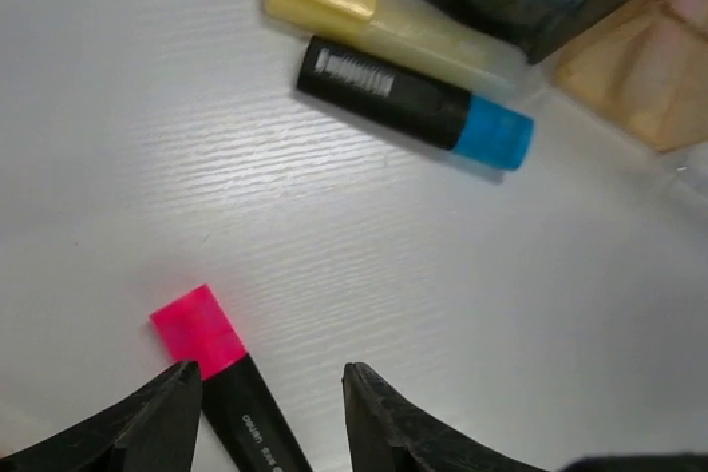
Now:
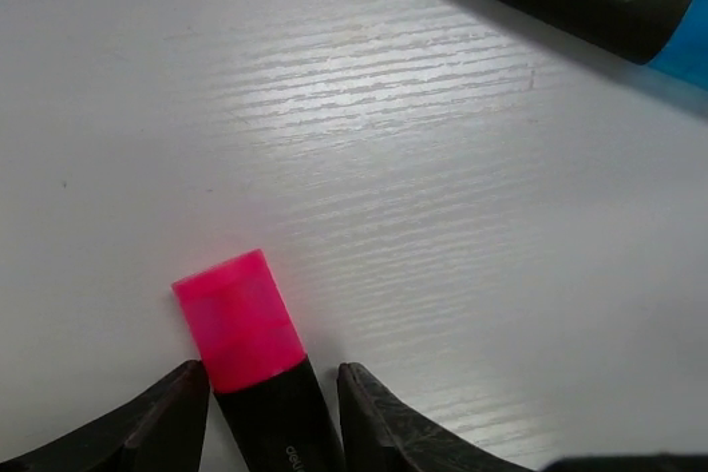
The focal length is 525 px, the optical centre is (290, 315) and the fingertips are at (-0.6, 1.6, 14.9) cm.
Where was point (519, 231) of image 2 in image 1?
[390, 258]
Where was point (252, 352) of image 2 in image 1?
[207, 353]
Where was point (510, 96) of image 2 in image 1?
[373, 172]
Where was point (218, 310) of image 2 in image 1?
[187, 326]
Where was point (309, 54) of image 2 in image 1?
[241, 150]
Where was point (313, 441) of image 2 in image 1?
[263, 411]
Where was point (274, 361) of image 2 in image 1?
[224, 358]
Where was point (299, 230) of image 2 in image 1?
[243, 266]
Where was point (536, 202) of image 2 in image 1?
[398, 238]
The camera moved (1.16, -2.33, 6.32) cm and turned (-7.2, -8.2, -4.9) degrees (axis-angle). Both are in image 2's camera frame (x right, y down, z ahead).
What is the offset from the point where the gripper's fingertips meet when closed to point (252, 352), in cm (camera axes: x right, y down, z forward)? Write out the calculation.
Match in image 1: (207, 353)
Lens distortion: small
With the camera's turn undone = (207, 353) rotated by (7.2, 8.2, 4.9) degrees = (283, 283)
Disparity in y = 283 - 352 = -69 px
Pixels from centre = 283 - 315 = -32 px
Depth = (focal length · move down - pixels from centre · move ahead) / disparity = (525 · (-2.33) - (-32) · 6.32) / (-69) = (-1223.25 - (-202.24)) / (-69) = -1021.01 / (-69) = 14.8 cm
Right of the camera = (x - centre x) · depth / focal length = (252 - 290) · 14.8 / 525 = -1.1 cm
Down from the camera = (y - centre y) · depth / focal length = (352 - 315) · 14.8 / 525 = 1.0 cm
Offset = (right, down, depth) - fingertips = (-1.1, 1.0, 14.8) - (-0.6, 1.6, 14.9) = (-0.5, -0.6, -0.1) cm
Between the fingers? yes
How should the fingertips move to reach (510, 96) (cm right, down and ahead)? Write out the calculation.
Match in image 1: (373, 172)
Lens distortion: small
With the camera's turn undone = (373, 172) rotated by (7.2, 8.2, 4.9) degrees = (474, 103)
Disparity in x = 474 - 510 = -36 px
Pixels from centre = 474 - 290 = 184 px
Depth = (focal length · move right - pixels from centre · move ahead) / disparity = (525 · 1.16 - 184 · 6.32) / (-36) = (609 - 1162.88) / (-36) = -553.88 / (-36) = 15.4 cm
Right of the camera = (x - centre x) · depth / focal length = (510 - 290) · 15.4 / 525 = 6.5 cm
Down from the camera = (y - centre y) · depth / focal length = (96 - 315) · 15.4 / 525 = -6.4 cm
Offset = (right, down, depth) - fingertips = (6.5, -6.4, 15.4) - (-0.6, 1.6, 14.9) = (7.1, -8.0, 0.5) cm
Between the fingers? no
